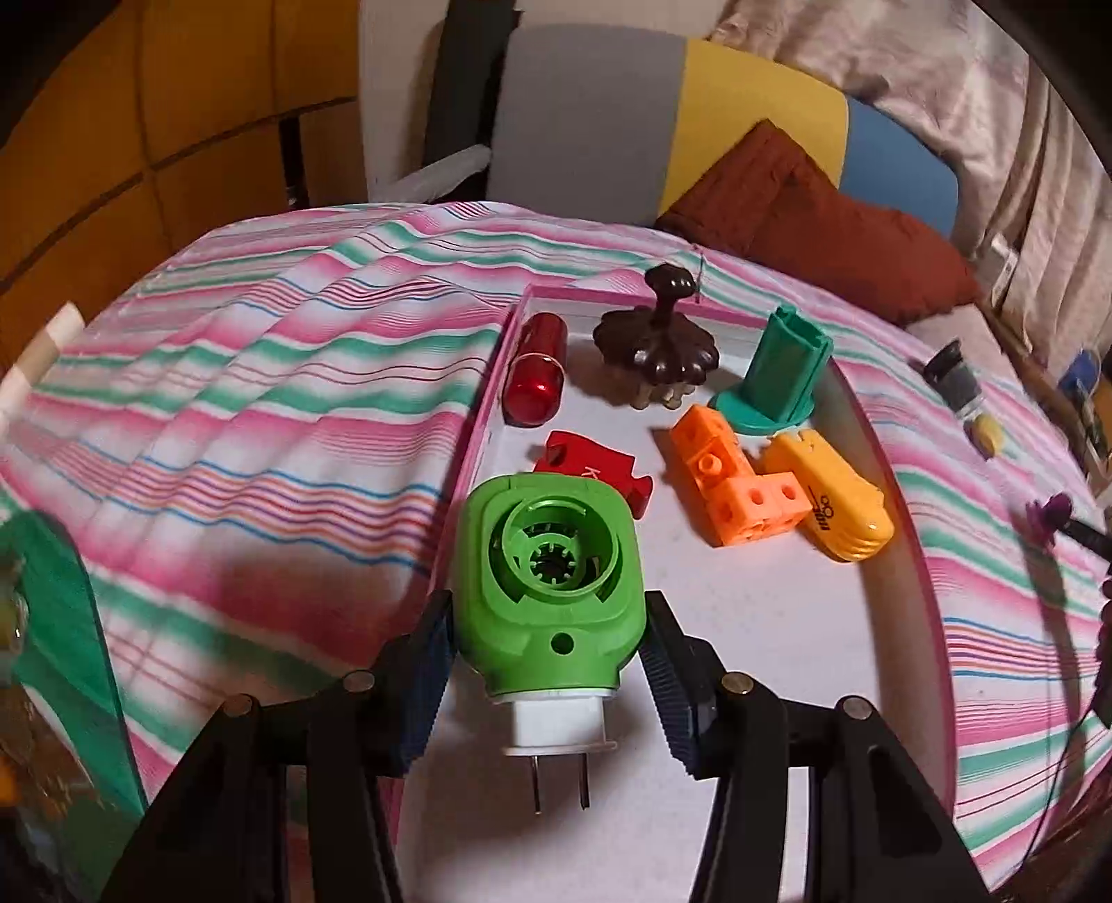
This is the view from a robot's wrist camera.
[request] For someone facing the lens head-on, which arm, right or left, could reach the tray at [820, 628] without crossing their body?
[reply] Left
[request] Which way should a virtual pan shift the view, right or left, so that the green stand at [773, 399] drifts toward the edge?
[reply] Left
